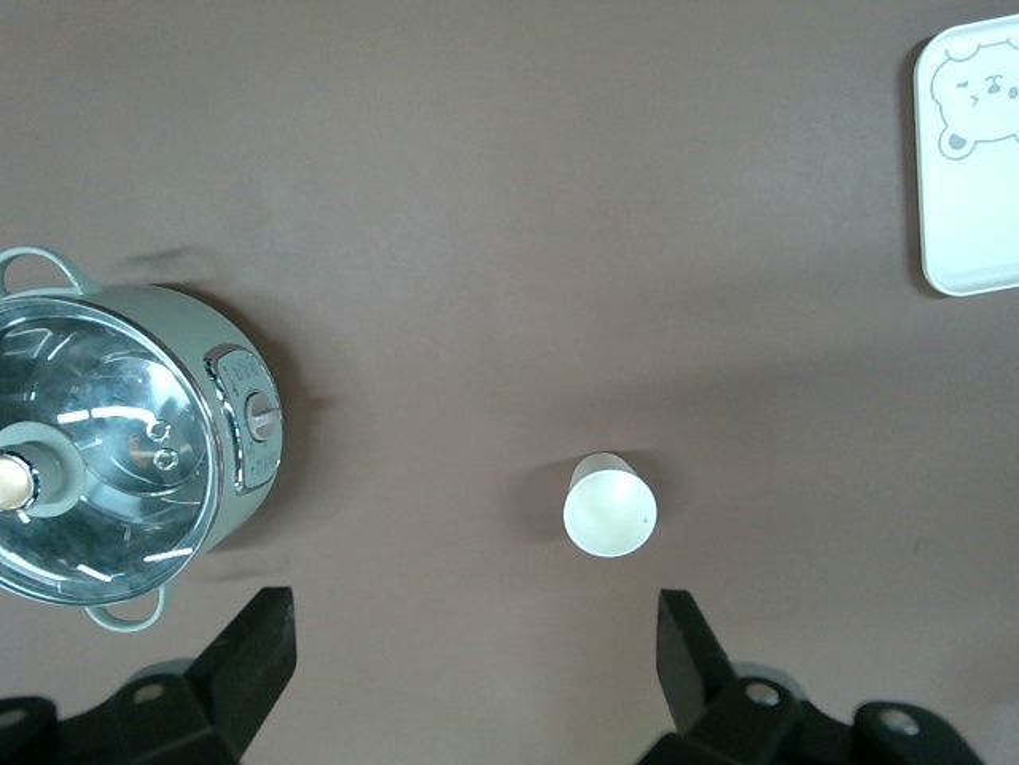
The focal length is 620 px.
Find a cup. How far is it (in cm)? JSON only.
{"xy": [610, 510], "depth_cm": 51.9}
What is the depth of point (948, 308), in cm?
55.4
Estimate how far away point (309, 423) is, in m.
0.590
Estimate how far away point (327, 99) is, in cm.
53.4
